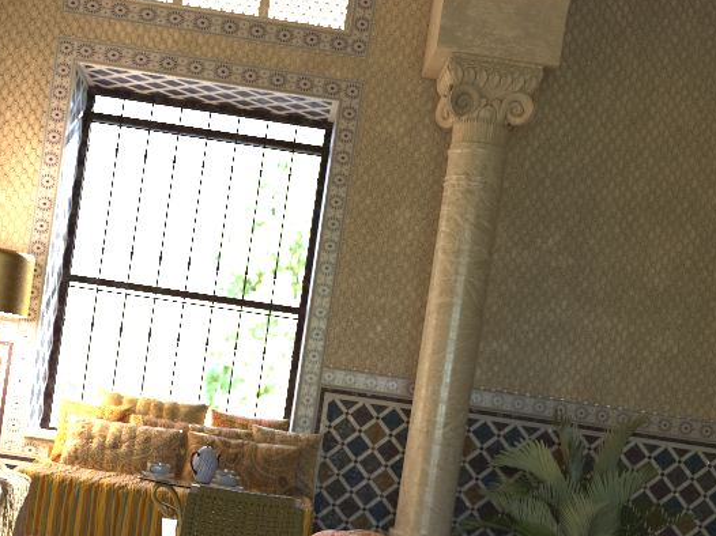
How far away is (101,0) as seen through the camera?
13064 millimetres

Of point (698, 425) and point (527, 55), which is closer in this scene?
point (527, 55)

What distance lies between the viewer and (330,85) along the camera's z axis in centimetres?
1316

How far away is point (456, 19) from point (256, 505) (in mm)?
7089

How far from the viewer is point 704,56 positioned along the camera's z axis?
13521mm

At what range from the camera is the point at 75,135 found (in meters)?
13.4

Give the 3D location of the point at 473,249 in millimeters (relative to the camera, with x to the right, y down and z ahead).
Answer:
(1135, -169, 12157)

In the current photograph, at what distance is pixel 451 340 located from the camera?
12.0 metres

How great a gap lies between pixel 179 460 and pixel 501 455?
3.23m

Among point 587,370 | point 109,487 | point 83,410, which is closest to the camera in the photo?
point 109,487

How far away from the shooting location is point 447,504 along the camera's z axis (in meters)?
11.9

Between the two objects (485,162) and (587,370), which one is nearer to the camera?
(485,162)

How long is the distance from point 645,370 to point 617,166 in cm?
220

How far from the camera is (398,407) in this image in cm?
1285

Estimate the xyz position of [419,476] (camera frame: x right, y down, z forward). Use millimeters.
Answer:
(622, 2074, 11899)

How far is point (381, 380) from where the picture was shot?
12864 millimetres

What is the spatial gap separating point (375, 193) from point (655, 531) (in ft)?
14.9

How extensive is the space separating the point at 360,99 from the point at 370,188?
0.94m

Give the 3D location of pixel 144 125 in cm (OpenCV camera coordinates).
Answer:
(-243, -160, 1392)

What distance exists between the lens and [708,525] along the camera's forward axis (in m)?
13.0

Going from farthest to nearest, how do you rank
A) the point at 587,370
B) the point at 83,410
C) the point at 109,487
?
1. the point at 587,370
2. the point at 83,410
3. the point at 109,487

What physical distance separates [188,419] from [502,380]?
3382 millimetres

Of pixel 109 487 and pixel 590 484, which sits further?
pixel 590 484
